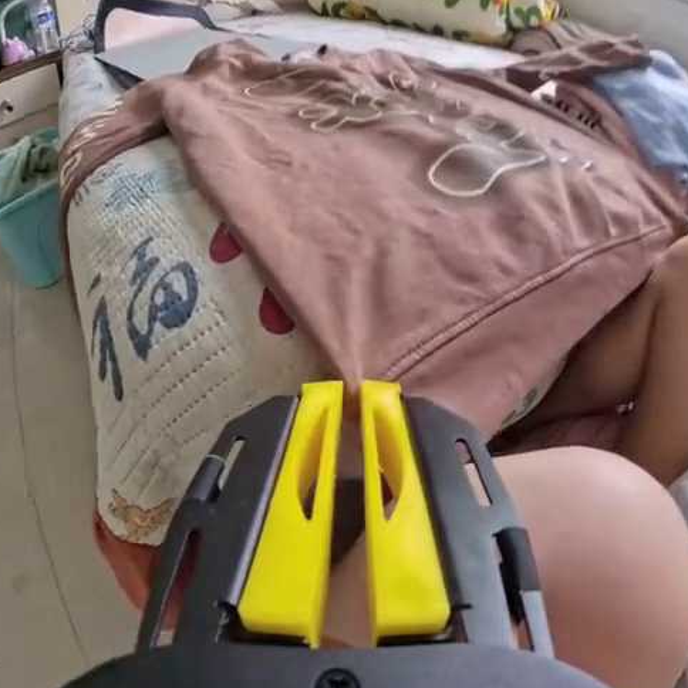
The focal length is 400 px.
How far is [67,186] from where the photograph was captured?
35.2 cm

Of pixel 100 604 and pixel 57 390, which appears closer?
pixel 100 604

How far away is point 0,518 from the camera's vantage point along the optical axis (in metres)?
0.518

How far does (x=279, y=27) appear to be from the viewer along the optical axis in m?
1.172

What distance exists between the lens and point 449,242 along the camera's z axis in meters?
0.243

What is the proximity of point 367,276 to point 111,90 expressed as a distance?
753mm

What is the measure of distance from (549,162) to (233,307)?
1.067 ft

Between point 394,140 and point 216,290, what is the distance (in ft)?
0.717

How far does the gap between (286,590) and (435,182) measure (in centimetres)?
28.8

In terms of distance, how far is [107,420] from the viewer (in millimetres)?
215

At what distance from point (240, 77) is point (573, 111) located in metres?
0.589

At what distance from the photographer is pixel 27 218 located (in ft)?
2.399

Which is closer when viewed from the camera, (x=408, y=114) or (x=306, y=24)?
(x=408, y=114)

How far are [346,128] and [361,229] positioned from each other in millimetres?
165

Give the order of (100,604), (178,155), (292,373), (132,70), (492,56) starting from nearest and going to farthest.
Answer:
(292,373) < (178,155) < (100,604) < (132,70) < (492,56)

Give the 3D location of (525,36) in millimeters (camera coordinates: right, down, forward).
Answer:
(706, -1230, 1216)

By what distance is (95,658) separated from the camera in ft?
1.348

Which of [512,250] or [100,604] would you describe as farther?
[100,604]

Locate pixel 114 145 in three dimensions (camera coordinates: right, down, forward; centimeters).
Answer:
(-24.9, -22.0, 36.6)

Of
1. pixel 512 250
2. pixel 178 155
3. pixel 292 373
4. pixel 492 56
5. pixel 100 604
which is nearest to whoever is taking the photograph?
pixel 292 373

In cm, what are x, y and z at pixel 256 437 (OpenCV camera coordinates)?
(-2.2, 2.3, 9.7)

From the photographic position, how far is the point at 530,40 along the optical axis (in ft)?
3.963

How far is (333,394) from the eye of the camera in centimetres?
11.6
